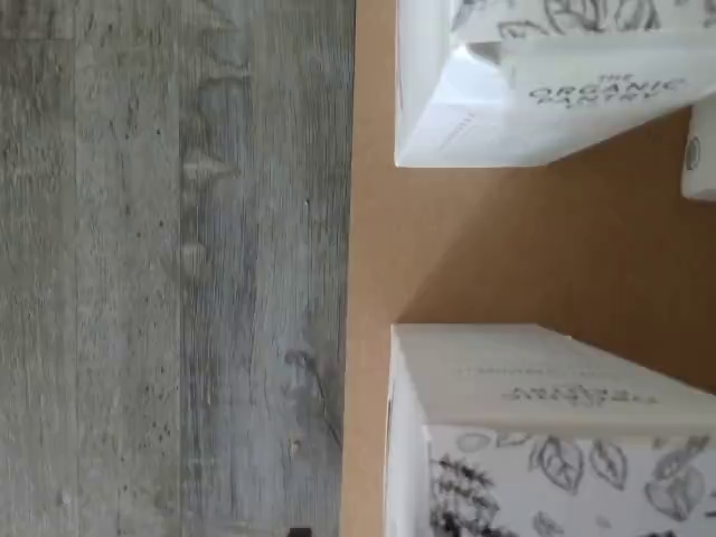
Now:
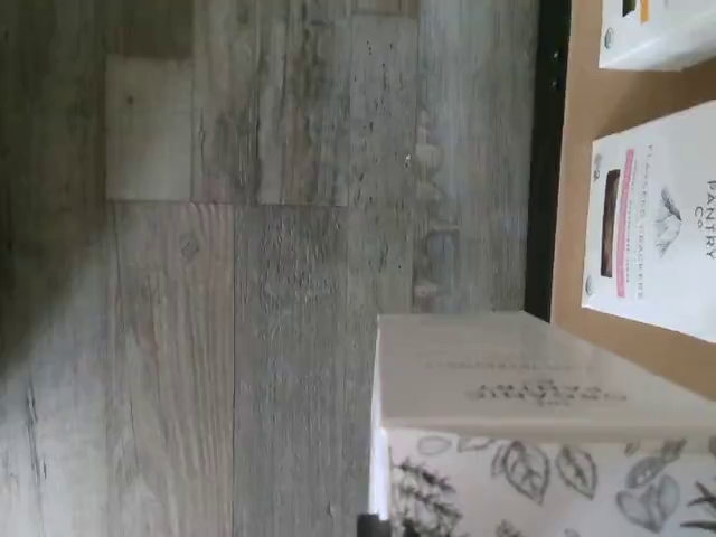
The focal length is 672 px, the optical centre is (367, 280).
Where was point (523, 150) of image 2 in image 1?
out of view
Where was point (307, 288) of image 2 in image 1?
[15, 162]
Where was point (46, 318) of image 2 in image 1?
out of view
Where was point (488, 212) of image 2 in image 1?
[295, 48]
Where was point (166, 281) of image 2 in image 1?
out of view
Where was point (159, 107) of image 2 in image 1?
out of view
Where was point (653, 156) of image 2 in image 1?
out of view
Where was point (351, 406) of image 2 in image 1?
[89, 344]
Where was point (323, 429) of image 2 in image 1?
[47, 376]
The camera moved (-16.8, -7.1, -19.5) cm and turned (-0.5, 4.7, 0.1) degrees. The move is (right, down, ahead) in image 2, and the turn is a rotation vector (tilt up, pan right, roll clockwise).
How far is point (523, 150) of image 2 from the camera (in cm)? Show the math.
Match in image 1: out of view, so can't triangulate
Estimated depth ≈ 55.3 cm
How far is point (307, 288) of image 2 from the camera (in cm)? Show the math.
Match in image 1: (15, 162)
Lens distortion: small
Corrected for the turn = (15, 162) rotated by (0.5, -4.7, -0.1) degrees = (-59, 151)
Disparity in x = -59 - 307 = -366 px
Pixels from centre = -59 - 367 = -426 px
Depth = (focal length * move right - pixels from centre * move ahead) / disparity = (672 * (-16.8) - (-426) * (-19.5)) / (-366) = (-11289.6 - 8307) / (-366) = -19596.6 / (-366) = 53.5 cm
